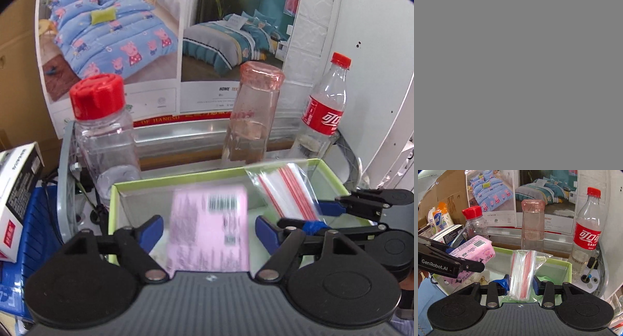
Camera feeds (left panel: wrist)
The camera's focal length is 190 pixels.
How long would a straight line from the cola bottle @ (323,111) to the bag @ (287,191) be? Use a full sentence.
The Euclidean distance from the cola bottle @ (323,111) to the bag @ (287,191) measures 13.6cm.
Depth of the pink-capped bottle @ (251,116) from the viewer? Use a full sentence.
The depth of the pink-capped bottle @ (251,116) is 22.0cm.
I need to know if the cola bottle @ (323,111) is closer than 18cm to the camera.
nope
How far from the pink-capped bottle @ (251,116) is the spot at (278,138)? Use a full sentence.
A straight line from the spot at (278,138) to the pink-capped bottle @ (251,116) would be 13.2cm long.
What depth would a depth sensor at the camera report for the bag @ (287,191)? Use a full sentence.
The camera sees the bag @ (287,191) at a depth of 20.4cm.
